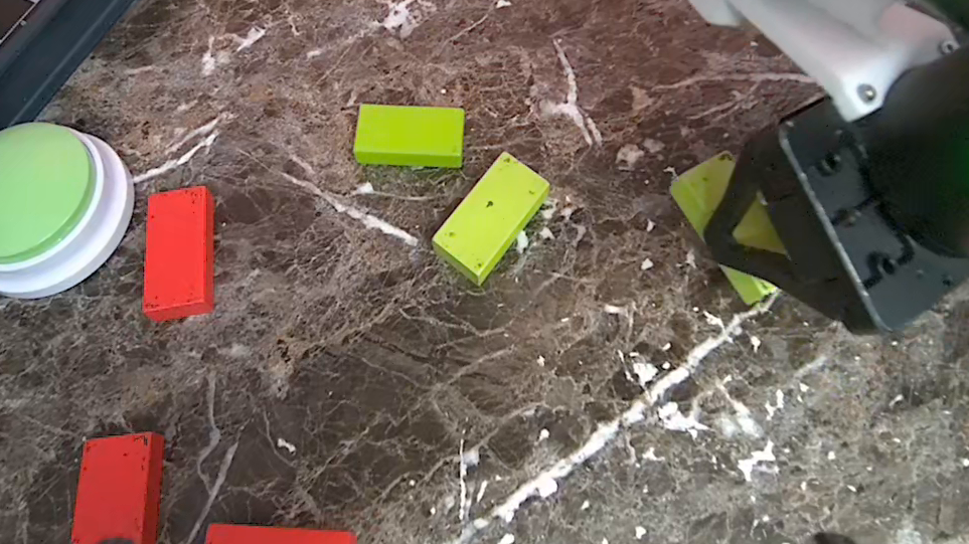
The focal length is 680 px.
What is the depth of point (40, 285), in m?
0.332
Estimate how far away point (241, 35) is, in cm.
41.3
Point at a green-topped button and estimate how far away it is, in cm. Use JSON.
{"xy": [19, 191], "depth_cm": 33.0}
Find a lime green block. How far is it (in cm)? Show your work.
Pixel: (496, 212)
Edges: (453, 266), (528, 168)
Size in the image = √((528 - 453)² + (266 - 168)²) = 123 px
Real size ≈ 6.1 cm
Distance = focal length · real size / size in the image = 680 · 6.1 / 123 = 33.7 cm
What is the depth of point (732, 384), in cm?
31.2
